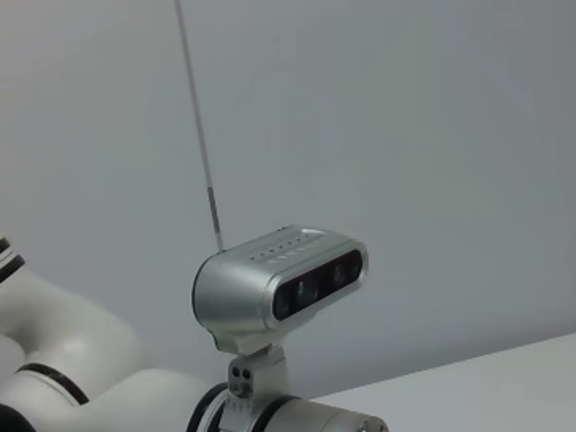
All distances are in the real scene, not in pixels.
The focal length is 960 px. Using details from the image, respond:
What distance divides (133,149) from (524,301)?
1.412ft

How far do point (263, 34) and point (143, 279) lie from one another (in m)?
0.256

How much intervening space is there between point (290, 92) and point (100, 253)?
9.16 inches

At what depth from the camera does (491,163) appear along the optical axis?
3.182 feet

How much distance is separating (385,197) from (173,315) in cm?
23.6

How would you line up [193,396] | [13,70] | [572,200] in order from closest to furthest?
[193,396] < [13,70] < [572,200]

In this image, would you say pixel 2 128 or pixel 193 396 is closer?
pixel 193 396

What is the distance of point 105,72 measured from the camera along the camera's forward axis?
875 mm

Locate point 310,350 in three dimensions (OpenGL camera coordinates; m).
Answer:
(0.023, -0.133, -0.947)

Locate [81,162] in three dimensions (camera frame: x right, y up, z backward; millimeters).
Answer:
(-186, 49, -879)

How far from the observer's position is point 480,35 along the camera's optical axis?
0.951 meters

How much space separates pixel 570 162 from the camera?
0.988 meters

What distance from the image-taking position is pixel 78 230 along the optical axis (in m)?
0.885

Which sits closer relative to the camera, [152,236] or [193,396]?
[193,396]

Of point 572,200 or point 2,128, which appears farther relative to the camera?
point 572,200

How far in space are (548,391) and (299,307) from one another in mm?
470

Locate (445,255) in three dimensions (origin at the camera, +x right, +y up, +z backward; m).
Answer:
(0.160, -0.040, -0.969)

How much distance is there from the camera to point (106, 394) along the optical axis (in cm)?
52.4

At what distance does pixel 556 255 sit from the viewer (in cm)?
99.6

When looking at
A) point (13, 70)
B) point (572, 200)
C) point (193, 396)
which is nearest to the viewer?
point (193, 396)

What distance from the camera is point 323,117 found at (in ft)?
3.038

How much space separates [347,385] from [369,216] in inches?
6.75

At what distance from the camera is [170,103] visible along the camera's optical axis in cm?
89.1
